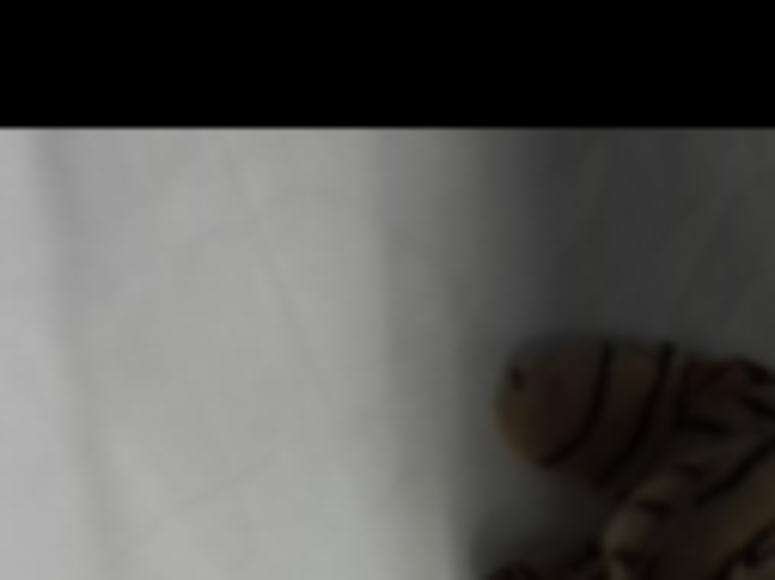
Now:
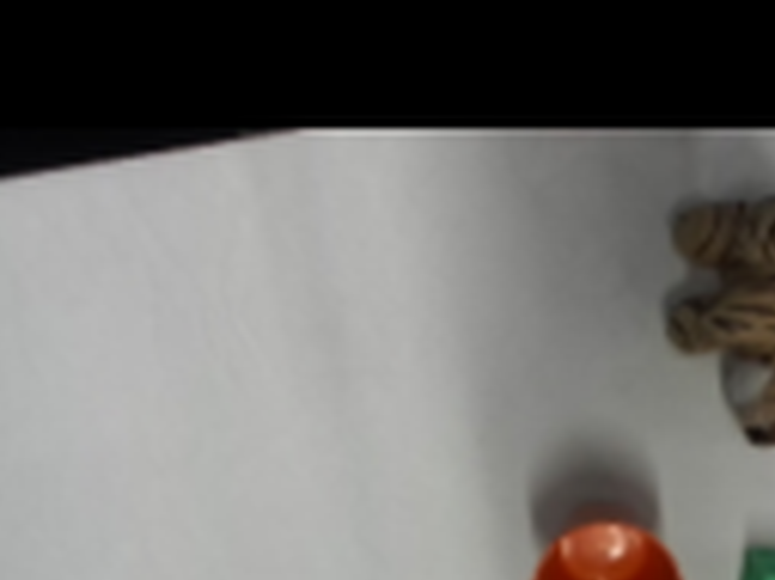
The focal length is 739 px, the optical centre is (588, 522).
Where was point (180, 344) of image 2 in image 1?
out of view
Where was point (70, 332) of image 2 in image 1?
out of view
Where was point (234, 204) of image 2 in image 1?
out of view
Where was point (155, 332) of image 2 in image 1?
out of view
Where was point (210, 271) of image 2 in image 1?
out of view
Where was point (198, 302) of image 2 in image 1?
out of view
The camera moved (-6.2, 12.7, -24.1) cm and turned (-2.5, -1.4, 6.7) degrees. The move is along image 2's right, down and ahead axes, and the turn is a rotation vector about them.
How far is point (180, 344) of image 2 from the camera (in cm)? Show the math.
Same point in image 1: out of view, so can't triangulate
Depth by eye ≈ 42.6 cm
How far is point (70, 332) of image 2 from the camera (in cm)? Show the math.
Same point in image 1: out of view, so can't triangulate
Depth by eye ≈ 42.4 cm
